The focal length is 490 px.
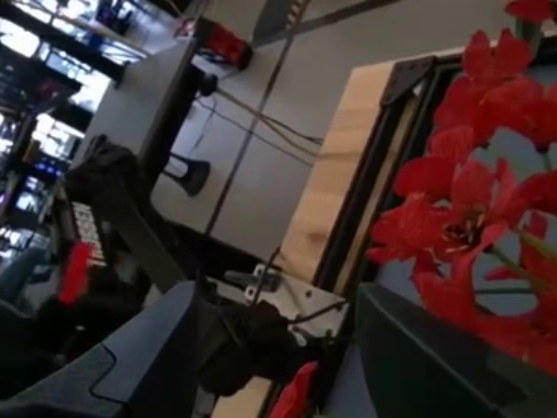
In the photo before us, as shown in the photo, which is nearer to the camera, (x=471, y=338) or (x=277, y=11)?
(x=471, y=338)

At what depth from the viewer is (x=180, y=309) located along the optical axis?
0.085 meters

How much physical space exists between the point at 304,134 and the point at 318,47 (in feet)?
1.735

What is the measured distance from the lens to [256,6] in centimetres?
336.0

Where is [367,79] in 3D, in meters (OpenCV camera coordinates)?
(0.119, -0.176, 0.684)

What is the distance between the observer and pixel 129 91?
1.145 metres

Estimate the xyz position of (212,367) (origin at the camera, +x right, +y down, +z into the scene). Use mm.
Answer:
(-62, 147, 450)

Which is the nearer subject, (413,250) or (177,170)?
(413,250)

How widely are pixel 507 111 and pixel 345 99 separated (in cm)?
58.8

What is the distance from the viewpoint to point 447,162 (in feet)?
0.451

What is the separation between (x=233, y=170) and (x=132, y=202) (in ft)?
6.955

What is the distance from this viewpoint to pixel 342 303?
1.758 ft

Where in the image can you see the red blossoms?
(535,230)

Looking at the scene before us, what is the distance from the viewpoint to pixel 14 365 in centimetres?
30.3

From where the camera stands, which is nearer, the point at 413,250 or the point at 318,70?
the point at 413,250

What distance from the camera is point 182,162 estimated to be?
3045 mm

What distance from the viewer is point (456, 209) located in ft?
0.420

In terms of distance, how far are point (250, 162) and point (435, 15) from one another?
42.12 inches
